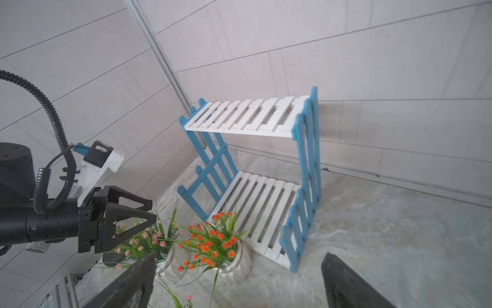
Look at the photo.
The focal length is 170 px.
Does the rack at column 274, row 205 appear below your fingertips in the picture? No.
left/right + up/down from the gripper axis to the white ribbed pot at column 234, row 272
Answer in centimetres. Go 1.1 cm to the left and 28.2 cm down.
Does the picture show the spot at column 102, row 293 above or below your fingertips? The spot at column 102, row 293 appears below the fingertips in the picture.
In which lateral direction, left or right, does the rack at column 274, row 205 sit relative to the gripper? The answer is right.
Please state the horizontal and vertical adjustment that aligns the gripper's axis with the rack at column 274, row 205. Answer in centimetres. The alignment correction needed for the rack at column 274, row 205 in gripper coordinates is 10.3 cm to the right and 25.0 cm down.
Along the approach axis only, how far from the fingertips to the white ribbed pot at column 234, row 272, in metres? Around 0.176 m forward.
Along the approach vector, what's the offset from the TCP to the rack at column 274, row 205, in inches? 13.6 in.
